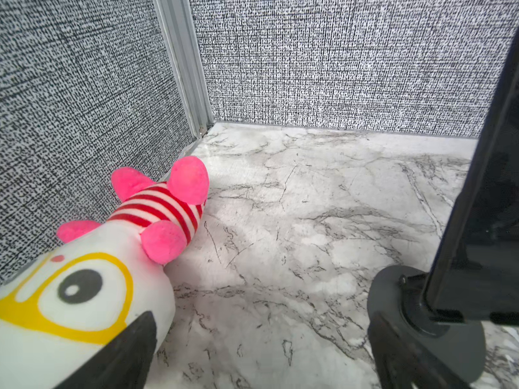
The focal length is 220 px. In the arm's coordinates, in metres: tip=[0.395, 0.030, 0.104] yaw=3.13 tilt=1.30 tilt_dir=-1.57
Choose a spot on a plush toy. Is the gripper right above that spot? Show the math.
Plush toy: at (73, 324)
Where the gripper would land: (266, 378)
Offset right in the image ≈ -0.105 m
Offset up in the image ≈ 0.012 m
Image right, in the arm's axes = (cos(yaw), sin(yaw)) = (cos(3.13), sin(3.13)) = (-1.000, 0.012)
Image up, in the arm's axes = (-sin(yaw), cos(yaw)) = (-0.012, -1.000)
Move = offset right * image right + offset up * image up = -0.105 * (-1.000, 0.012) + 0.012 * (-0.012, -1.000) = (0.105, -0.013) m
Target = tip + move = (0.395, 0.030) + (0.105, -0.013) = (0.500, 0.017) m
Distance to move = sqrt(0.105^2 + (-0.013)^2) = 0.106 m
Lined up (within 0.02 m)? 0.106 >= 0.02, so no
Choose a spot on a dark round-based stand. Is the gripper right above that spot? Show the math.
Dark round-based stand: at (455, 342)
Where the gripper would land: (266, 378)
Offset right in the image ≈ 0.146 m
Offset up in the image ≈ 0.017 m
Image right, in the arm's axes = (cos(yaw), sin(yaw)) = (cos(3.13), sin(3.13)) = (-1.000, 0.012)
Image up, in the arm's axes = (-sin(yaw), cos(yaw)) = (-0.012, -1.000)
Move = offset right * image right + offset up * image up = 0.146 * (-1.000, 0.012) + 0.017 * (-0.012, -1.000) = (-0.146, -0.015) m
Target = tip + move = (0.395, 0.030) + (-0.146, -0.015) = (0.249, 0.015) m
Distance to move = sqrt((-0.146)^2 + (-0.015)^2) = 0.147 m
Lined up (within 0.02 m)? 0.147 >= 0.02, so no
